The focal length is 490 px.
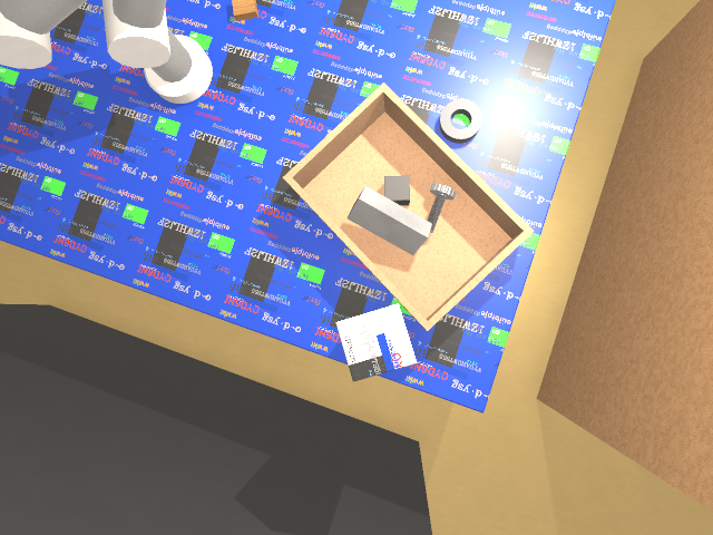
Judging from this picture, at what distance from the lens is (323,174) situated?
77.7 centimetres

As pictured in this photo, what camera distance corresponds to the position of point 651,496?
138.4 centimetres

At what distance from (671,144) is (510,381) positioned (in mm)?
746

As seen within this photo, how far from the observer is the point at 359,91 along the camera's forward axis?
2.583 ft

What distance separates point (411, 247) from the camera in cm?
72.0

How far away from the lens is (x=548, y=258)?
57.70 inches

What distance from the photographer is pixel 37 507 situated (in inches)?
22.20

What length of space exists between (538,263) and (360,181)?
2.914 ft

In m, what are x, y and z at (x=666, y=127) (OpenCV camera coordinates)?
(0.732, -0.330, 1.157)

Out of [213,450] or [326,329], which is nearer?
[326,329]

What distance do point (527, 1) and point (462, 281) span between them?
456mm

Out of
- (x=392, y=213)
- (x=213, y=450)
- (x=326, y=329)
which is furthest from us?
(x=213, y=450)

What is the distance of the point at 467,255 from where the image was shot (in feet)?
2.449

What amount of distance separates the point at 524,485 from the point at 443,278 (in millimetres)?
973

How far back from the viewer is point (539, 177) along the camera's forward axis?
2.461 feet

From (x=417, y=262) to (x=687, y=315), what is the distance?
1.560 ft

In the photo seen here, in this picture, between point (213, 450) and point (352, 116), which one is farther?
point (213, 450)

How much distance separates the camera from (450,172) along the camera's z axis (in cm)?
73.9

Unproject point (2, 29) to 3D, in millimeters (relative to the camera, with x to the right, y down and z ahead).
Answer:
(-432, -291, 599)

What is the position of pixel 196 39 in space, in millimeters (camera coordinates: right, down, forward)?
(-267, -381, 820)

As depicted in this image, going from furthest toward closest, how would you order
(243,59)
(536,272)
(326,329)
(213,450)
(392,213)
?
(536,272) → (213,450) → (243,59) → (326,329) → (392,213)

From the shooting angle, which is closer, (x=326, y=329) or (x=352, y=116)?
(x=352, y=116)

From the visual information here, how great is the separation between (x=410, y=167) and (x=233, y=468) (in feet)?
1.924
